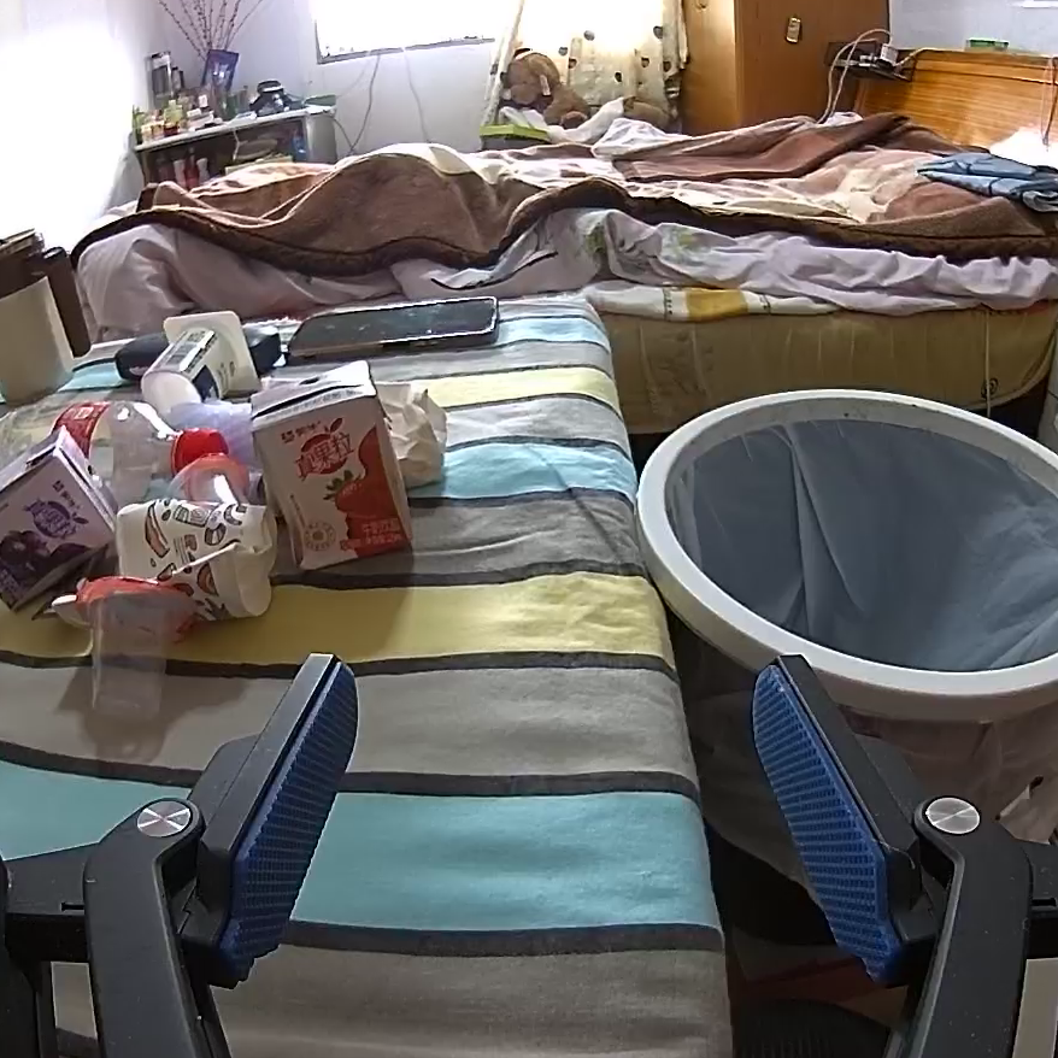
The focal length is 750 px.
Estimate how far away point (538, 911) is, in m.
0.17
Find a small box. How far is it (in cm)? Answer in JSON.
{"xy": [322, 439], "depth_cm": 27.1}
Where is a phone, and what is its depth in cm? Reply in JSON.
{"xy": [416, 324], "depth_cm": 53.9}
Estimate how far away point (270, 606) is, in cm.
28.0
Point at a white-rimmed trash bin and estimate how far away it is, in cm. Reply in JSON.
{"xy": [958, 586], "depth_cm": 37.9}
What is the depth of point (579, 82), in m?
2.67
